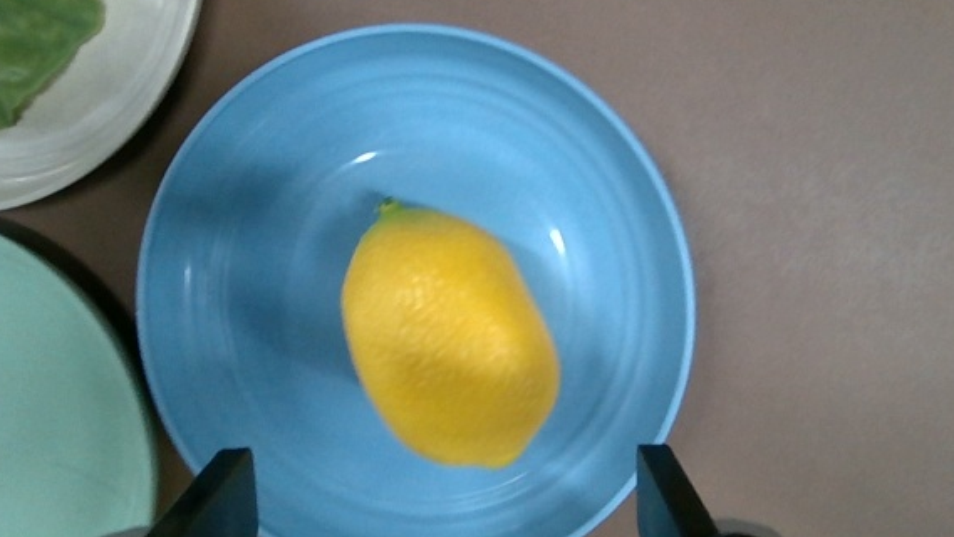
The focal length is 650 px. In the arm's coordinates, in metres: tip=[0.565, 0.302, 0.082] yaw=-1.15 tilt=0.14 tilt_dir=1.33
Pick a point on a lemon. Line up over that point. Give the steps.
Lemon: at (450, 343)
Where the gripper would land: (460, 425)
Gap right in the picture ≈ -0.002 m
Gap up in the picture ≈ 0.024 m
Picture right, in the arm's axes = (cos(yaw), sin(yaw)) = (cos(-1.15), sin(-1.15)) = (0.408, -0.913)
Picture up, in the arm's axes = (-sin(yaw), cos(yaw)) = (0.913, 0.408)
Move = gap right * picture right + gap up * picture up = -0.002 * (0.408, -0.913) + 0.024 * (0.913, 0.408) = (0.021, 0.012) m
Goal = tip + move = (0.565, 0.302) + (0.021, 0.012) = (0.586, 0.314) m
Length of the move = sqrt(0.021^2 + 0.012^2) = 0.024 m
Lined up already (within 0.02 m)? 0.024 >= 0.02, so no
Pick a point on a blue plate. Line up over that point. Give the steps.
Blue plate: at (450, 119)
Where the gripper would land: (460, 425)
Gap right in the picture ≈ -0.010 m
Gap up in the picture ≈ 0.093 m
Picture right, in the arm's axes = (cos(yaw), sin(yaw)) = (cos(-1.15), sin(-1.15)) = (0.408, -0.913)
Picture up, in the arm's axes = (-sin(yaw), cos(yaw)) = (0.913, 0.408)
Move = gap right * picture right + gap up * picture up = -0.010 * (0.408, -0.913) + 0.093 * (0.913, 0.408) = (0.081, 0.047) m
Goal = tip + move = (0.565, 0.302) + (0.081, 0.047) = (0.646, 0.349) m
Length of the move = sqrt(0.081^2 + 0.047^2) = 0.094 m
Lined up already (within 0.02 m)? 0.094 >= 0.02, so no
